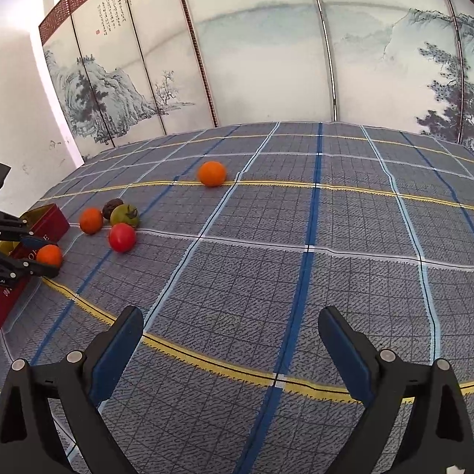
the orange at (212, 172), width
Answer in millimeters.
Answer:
38 mm
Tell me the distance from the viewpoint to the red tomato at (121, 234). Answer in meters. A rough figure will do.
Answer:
0.22 m
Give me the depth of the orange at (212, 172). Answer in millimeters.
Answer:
279 mm
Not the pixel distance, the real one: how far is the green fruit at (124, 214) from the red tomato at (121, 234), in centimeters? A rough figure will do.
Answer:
3 cm
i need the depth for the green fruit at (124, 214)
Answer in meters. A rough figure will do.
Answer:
0.24 m
